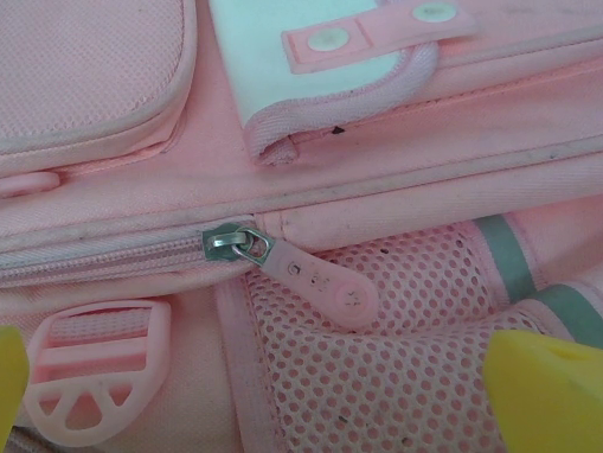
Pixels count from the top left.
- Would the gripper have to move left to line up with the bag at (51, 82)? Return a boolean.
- True
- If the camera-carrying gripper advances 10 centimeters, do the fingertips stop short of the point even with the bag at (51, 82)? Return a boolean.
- False
